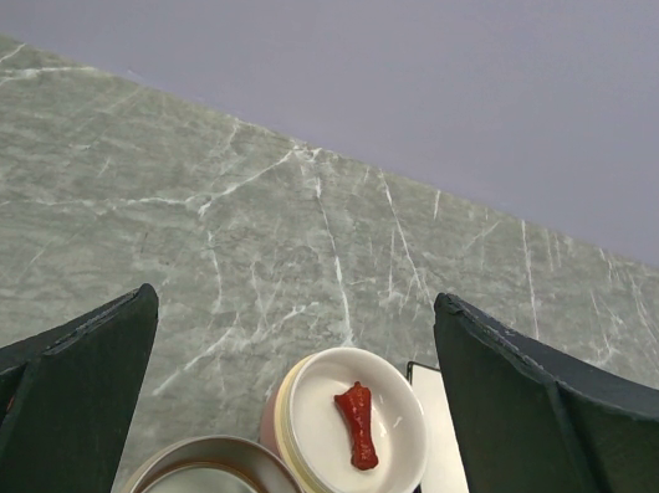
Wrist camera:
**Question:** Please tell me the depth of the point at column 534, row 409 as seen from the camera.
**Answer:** It's roughly 8.3 cm from the lens.

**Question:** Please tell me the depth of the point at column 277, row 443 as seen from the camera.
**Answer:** It's roughly 31.2 cm from the lens.

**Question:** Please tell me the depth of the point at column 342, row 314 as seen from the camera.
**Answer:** It's roughly 45.6 cm from the lens.

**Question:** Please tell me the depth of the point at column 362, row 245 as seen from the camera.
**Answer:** It's roughly 52.6 cm from the lens.

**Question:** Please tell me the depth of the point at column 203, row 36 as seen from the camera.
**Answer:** It's roughly 49.5 cm from the lens.

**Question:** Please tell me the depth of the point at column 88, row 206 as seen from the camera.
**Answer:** It's roughly 40.0 cm from the lens.

